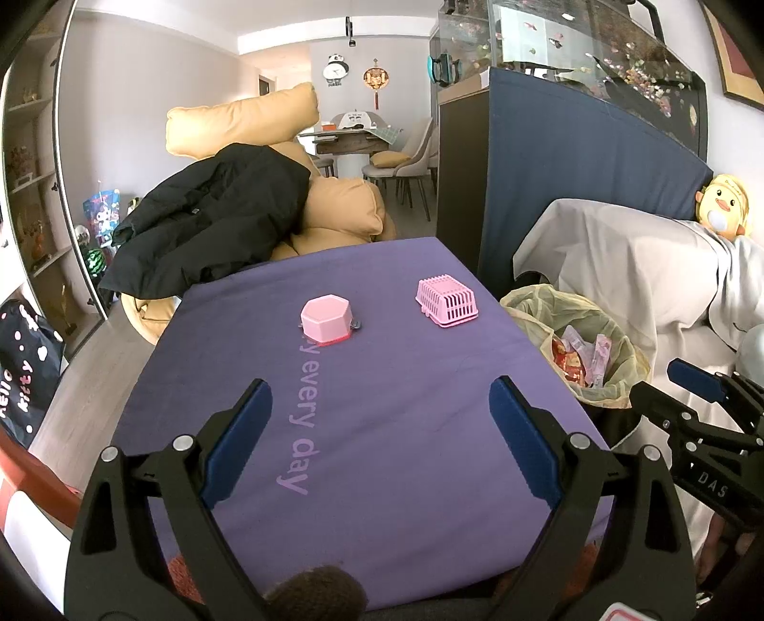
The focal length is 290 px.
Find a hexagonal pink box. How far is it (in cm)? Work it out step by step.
Position in the image: (327, 319)
Opposite edges: (302, 327), (351, 312)
Apparent span = √((351 − 302)² + (327 − 312)²) = 51 px
Physical span ≈ 6.4 cm
Distance = focal length × physical span ÷ apparent span = 290 × 6.4 ÷ 51 = 36.4 cm
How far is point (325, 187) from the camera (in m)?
0.772
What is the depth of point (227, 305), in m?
0.451
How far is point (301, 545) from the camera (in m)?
0.157
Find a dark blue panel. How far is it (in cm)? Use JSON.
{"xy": [573, 167], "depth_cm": 49.3}
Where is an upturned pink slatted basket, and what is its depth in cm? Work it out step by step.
Position in the image: (447, 301)
Opposite edges: (421, 307), (473, 293)
Apparent span = √((473 − 421)² + (307 − 293)²) = 54 px
Physical span ≈ 7.3 cm
Distance = focal length × physical span ÷ apparent span = 290 × 7.3 ÷ 54 = 39.2 cm
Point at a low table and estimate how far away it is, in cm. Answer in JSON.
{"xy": [382, 430], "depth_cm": 24.8}
